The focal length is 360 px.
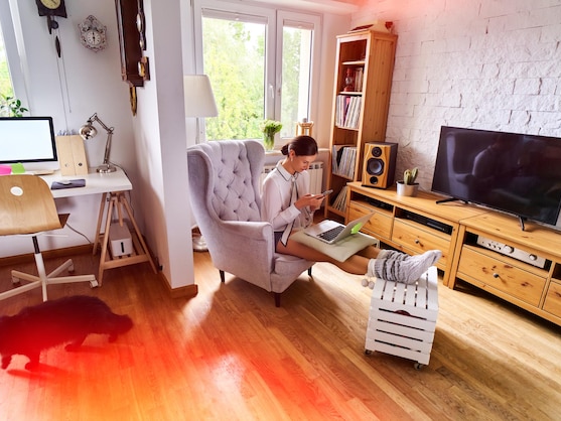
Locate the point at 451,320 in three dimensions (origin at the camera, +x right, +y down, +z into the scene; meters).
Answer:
(0.99, 0.64, 2.11)

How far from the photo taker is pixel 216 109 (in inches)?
99.6

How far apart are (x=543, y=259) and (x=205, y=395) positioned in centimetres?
190

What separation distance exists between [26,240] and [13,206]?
3.02 ft

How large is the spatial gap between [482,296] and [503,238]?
47cm

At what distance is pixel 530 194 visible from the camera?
2.20m

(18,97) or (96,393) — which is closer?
(96,393)

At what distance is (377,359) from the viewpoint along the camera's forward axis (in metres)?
1.78

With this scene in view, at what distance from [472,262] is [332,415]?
55.9 inches

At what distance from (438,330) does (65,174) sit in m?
2.54

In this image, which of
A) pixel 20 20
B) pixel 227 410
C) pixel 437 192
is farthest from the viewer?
pixel 437 192

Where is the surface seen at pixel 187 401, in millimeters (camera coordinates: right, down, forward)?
(-391, 804, 1509)

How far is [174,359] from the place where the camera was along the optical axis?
1.74 metres

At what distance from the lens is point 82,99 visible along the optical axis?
2.58m

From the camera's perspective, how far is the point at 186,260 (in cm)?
221

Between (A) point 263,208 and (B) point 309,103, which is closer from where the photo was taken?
(A) point 263,208

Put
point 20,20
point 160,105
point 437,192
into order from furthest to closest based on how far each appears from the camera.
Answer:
point 437,192 → point 20,20 → point 160,105

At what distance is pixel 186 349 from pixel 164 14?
66.2 inches

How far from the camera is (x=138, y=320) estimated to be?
2015mm

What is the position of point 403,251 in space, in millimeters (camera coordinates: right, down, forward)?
(947, 315, 2793)

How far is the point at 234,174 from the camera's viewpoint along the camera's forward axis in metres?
2.31

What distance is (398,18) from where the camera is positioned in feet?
9.98

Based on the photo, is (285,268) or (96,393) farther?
(285,268)
